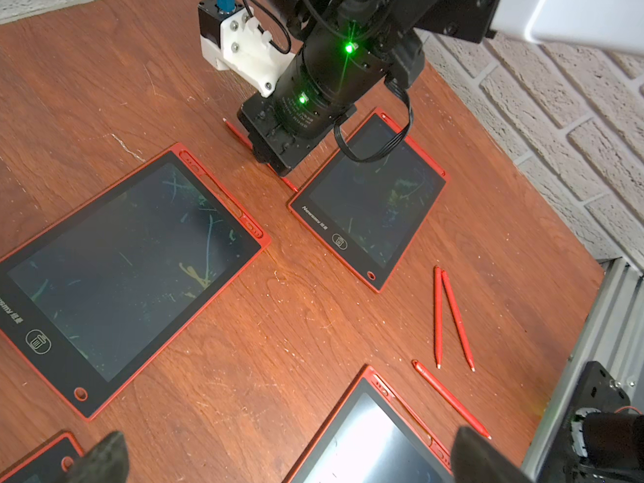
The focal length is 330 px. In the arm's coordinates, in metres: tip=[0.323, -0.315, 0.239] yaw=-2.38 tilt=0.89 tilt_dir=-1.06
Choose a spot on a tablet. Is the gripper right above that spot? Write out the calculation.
Tablet: pixel (89, 299)
Where the gripper would land: (219, 408)
Error right in the picture ≈ -0.118 m
Error up in the picture ≈ 0.083 m
Picture right, in the arm's axes = (cos(yaw), sin(yaw)) = (cos(-2.38), sin(-2.38)) = (-0.724, -0.690)
Picture up, in the arm's axes = (-sin(yaw), cos(yaw)) = (0.690, -0.724)
Move = error right · picture right + error up · picture up = -0.118 · (-0.724, -0.690) + 0.083 · (0.690, -0.724) = (0.143, 0.021) m
New position = tip + move = (0.323, -0.315) + (0.143, 0.021) = (0.466, -0.294) m
Length of the move = √(0.143² + 0.021²) = 0.145 m
Lined up (within 0.02 m)? 0.145 ≥ 0.02, so no
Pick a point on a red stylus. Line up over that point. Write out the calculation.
Red stylus: pixel (439, 325)
Where the gripper would land: (219, 408)
Error right in the picture ≈ 0.244 m
Error up in the picture ≈ 0.081 m
Picture right, in the arm's axes = (cos(yaw), sin(yaw)) = (cos(-2.38), sin(-2.38)) = (-0.724, -0.690)
Picture up, in the arm's axes = (-sin(yaw), cos(yaw)) = (0.690, -0.724)
Move = error right · picture right + error up · picture up = 0.244 · (-0.724, -0.690) + 0.081 · (0.690, -0.724) = (-0.121, -0.227) m
New position = tip + move = (0.323, -0.315) + (-0.121, -0.227) = (0.202, -0.542) m
Length of the move = √((-0.121)² + (-0.227)²) = 0.257 m
Already lined up (within 0.02 m)? 0.257 ≥ 0.02, so no
